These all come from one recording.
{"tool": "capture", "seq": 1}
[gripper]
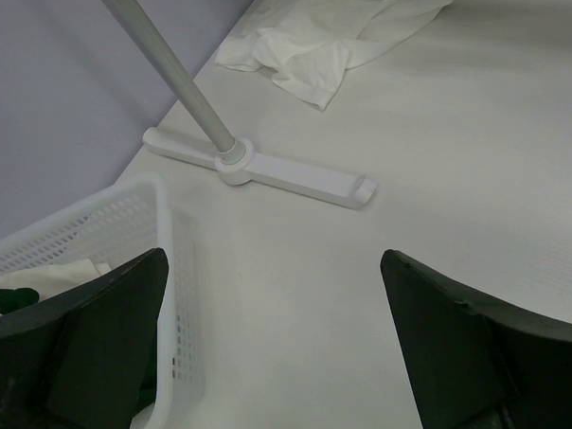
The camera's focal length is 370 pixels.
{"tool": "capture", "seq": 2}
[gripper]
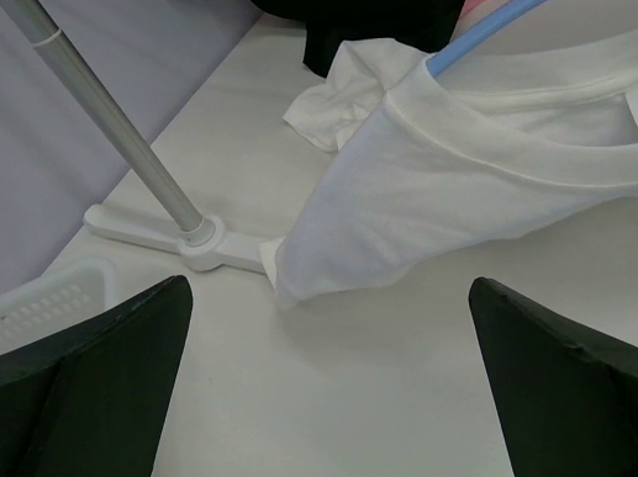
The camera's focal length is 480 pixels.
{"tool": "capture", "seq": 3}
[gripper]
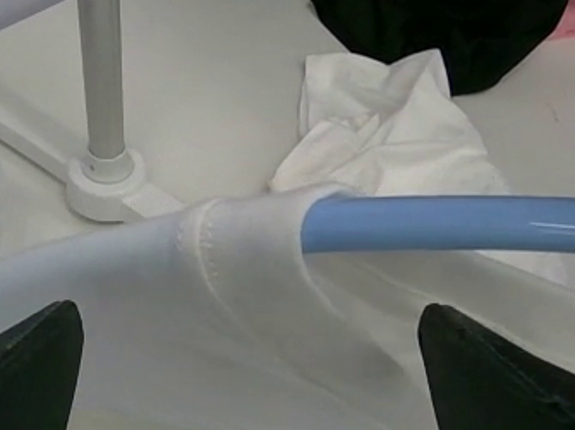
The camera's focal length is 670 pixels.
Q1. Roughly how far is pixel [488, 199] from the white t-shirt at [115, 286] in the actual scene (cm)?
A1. Approx. 8.2 cm

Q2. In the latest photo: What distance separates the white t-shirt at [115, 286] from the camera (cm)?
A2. Approx. 14.9 cm

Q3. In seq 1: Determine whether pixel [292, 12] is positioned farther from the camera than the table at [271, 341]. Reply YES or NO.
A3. YES

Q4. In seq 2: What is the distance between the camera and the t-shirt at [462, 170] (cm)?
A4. Approx. 23.8 cm

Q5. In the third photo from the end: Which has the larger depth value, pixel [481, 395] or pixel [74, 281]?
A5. Pixel [74, 281]

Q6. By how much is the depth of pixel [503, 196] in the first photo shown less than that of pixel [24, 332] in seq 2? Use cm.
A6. 12.3 cm

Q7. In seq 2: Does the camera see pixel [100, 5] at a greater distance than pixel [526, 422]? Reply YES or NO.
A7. YES

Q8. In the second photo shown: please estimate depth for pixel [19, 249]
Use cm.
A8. Approx. 58.2 cm

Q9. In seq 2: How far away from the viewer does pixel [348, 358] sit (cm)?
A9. Approx. 40.7 cm

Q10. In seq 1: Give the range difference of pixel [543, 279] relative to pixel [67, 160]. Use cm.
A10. Approx. -22.8 cm

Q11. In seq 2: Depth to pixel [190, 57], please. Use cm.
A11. Approx. 70.2 cm

